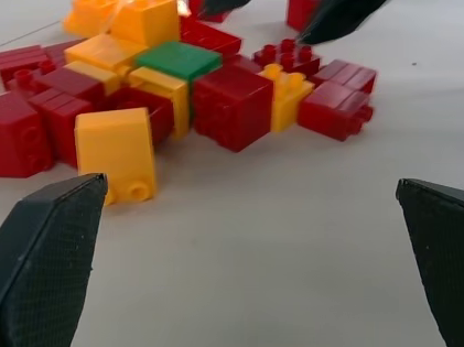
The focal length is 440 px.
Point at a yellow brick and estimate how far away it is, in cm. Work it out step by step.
Location: (114, 140)
Edge pixels: (111, 112), (120, 201)
Size in pixels = √((120 - 111)² + (201 - 112)²) = 89 px
Physical size ≈ 4.2 cm
Depth = focal length × physical size / size in pixels = 440 × 4.2 / 89 = 20.8 cm
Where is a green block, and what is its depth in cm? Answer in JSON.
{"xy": [182, 61], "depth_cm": 24.5}
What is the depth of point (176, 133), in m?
0.241
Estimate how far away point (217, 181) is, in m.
0.216
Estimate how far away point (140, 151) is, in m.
0.194
